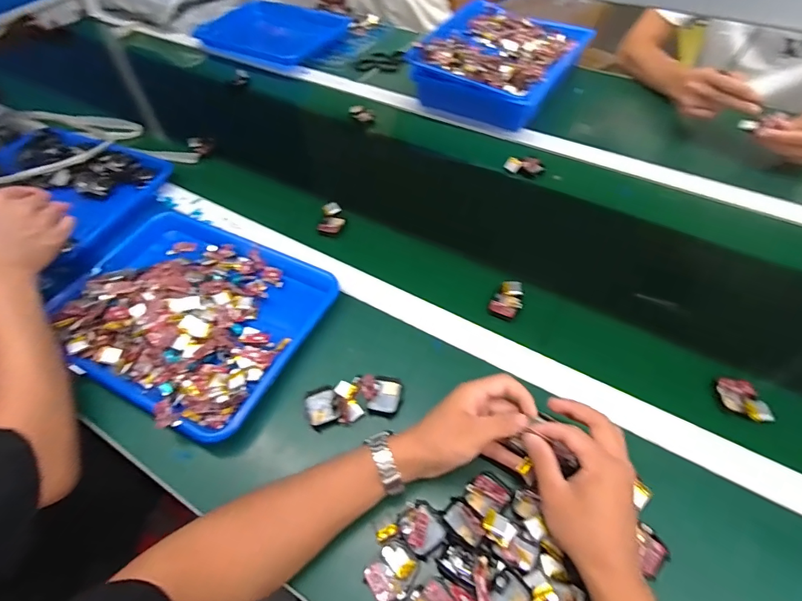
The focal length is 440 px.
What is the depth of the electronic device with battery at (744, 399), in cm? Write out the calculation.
Edges: (714, 389), (772, 413)
True size ≈ 6.9 cm
Size in pixels = √((772 - 714)² + (413 - 389)²) = 63 px
Distance from the camera = focal length · true size / size in pixels = 440 · 6.9 / 63 = 48.2 cm
